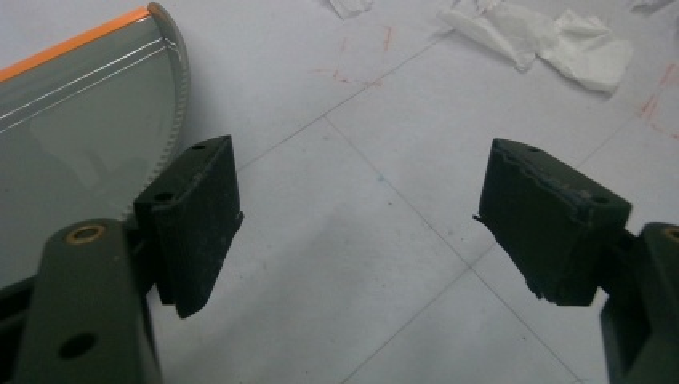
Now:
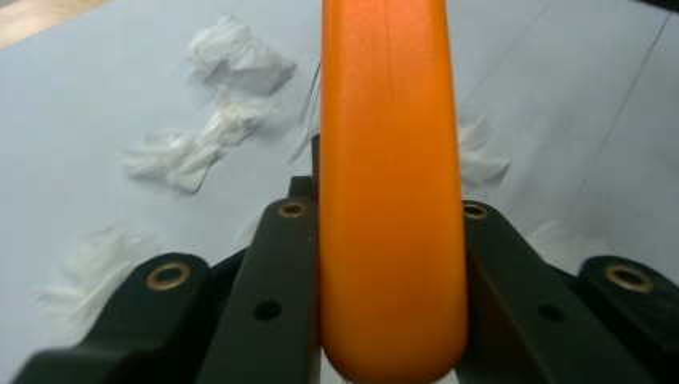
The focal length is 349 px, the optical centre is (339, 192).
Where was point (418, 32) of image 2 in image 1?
out of view
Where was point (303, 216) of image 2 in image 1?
on the gripper
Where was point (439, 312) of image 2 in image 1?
out of view
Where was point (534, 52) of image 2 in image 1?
out of view
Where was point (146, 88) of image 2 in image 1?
out of view
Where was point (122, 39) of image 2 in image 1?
out of view
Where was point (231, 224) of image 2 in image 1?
out of view
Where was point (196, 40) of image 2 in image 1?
out of view
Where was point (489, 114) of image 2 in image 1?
out of view
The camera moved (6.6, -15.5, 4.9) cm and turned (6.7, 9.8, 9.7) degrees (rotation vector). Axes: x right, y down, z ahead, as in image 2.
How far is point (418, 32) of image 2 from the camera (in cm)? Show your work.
In image 1: out of view, so can't triangulate
Depth ≈ 7.3 cm
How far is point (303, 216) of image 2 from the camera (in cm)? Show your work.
In image 1: it moves with the camera, so can't triangulate
Depth ≈ 8.2 cm
